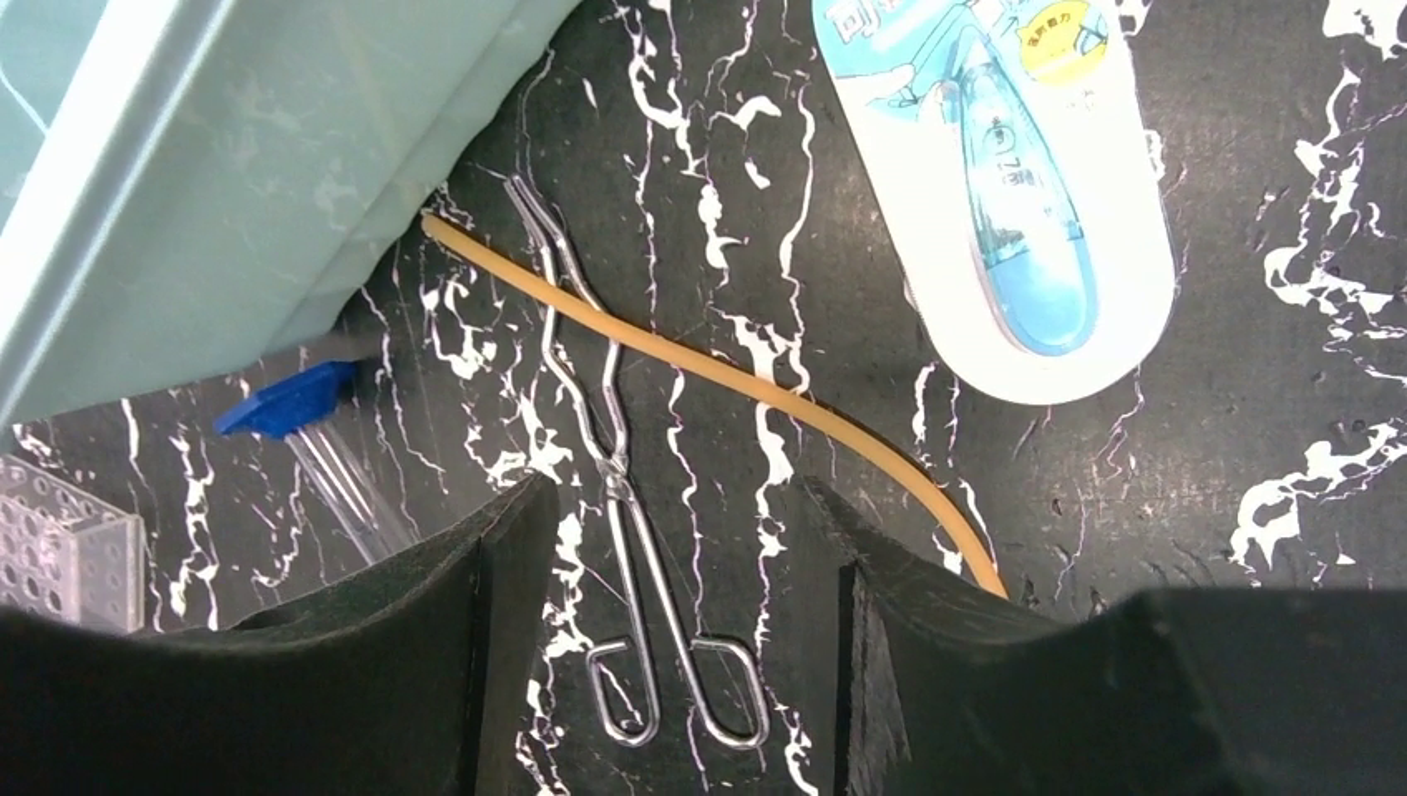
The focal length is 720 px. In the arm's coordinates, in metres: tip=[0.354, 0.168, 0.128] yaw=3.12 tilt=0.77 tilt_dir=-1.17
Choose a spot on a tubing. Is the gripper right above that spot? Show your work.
Tubing: at (747, 387)
Where the gripper would land: (794, 401)
Gap right in the picture ≈ -0.017 m
Gap up in the picture ≈ 0.005 m
Picture right, in the arm's axes = (cos(yaw), sin(yaw)) = (cos(3.12), sin(3.12)) = (-1.000, 0.022)
Picture up, in the arm's axes = (-sin(yaw), cos(yaw)) = (-0.022, -1.000)
Move = gap right × picture right + gap up × picture up = -0.017 × (-1.000, 0.022) + 0.005 × (-0.022, -1.000) = (0.017, -0.005) m
New position = tip + move = (0.354, 0.168) + (0.017, -0.005) = (0.371, 0.163) m
Distance to move = √(0.017² + (-0.005)²) = 0.018 m
Lined up (within 0.02 m)? 0.018 < 0.02, so yes
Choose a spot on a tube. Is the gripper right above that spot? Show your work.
Tube: at (301, 403)
Where the gripper would land: (794, 401)
Gap right in the picture ≈ -0.199 m
Gap up in the picture ≈ -0.008 m
Picture right, in the arm's axes = (cos(yaw), sin(yaw)) = (cos(3.12), sin(3.12)) = (-1.000, 0.022)
Picture up, in the arm's axes = (-sin(yaw), cos(yaw)) = (-0.022, -1.000)
Move = gap right × picture right + gap up × picture up = -0.199 × (-1.000, 0.022) + (-0.008) × (-0.022, -1.000) = (0.199, 0.004) m
New position = tip + move = (0.354, 0.168) + (0.199, 0.004) = (0.553, 0.172) m
Distance to move = √(0.199² + 0.004²) = 0.199 m
Lined up (within 0.02 m)? 0.199 ≥ 0.02, so no
